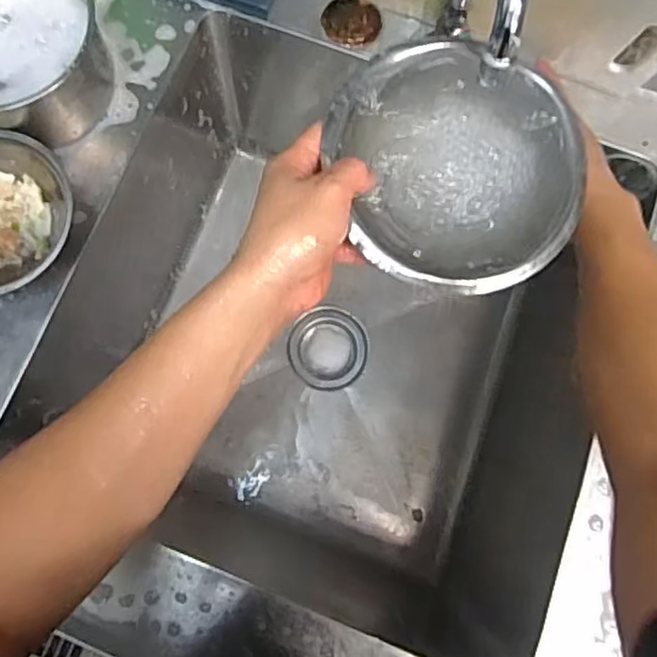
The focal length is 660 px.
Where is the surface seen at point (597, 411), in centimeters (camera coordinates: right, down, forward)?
(17.8, 5.3, 45.5)

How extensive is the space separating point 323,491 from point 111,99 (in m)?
0.60

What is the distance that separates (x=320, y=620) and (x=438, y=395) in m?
0.46

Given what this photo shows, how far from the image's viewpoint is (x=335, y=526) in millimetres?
961

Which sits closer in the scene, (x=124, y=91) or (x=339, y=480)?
(x=124, y=91)

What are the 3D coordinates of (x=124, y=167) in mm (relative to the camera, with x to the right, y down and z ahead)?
(-212, -166, 656)

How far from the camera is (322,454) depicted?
0.97 m

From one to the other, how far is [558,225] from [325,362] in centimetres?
63.2

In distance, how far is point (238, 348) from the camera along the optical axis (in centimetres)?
38.0

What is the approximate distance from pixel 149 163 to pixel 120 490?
45.1 centimetres

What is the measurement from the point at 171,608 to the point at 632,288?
454 millimetres

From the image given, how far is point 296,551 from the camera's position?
0.94 meters

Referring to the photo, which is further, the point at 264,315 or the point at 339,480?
the point at 339,480

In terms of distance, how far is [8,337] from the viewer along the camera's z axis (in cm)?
62.0

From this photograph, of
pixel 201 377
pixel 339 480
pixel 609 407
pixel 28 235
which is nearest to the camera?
pixel 201 377

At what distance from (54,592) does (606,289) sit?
39.9 centimetres

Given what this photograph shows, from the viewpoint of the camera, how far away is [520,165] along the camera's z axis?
0.43 m

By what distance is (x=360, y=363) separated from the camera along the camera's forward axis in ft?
3.29

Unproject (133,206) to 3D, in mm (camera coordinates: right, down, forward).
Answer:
(-220, -137, 721)

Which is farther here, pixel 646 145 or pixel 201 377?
pixel 646 145

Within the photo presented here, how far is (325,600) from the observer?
0.93 metres

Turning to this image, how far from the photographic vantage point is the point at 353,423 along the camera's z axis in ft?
3.22

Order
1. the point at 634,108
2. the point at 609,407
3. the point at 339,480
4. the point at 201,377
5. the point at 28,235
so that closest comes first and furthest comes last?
the point at 201,377
the point at 609,407
the point at 28,235
the point at 634,108
the point at 339,480
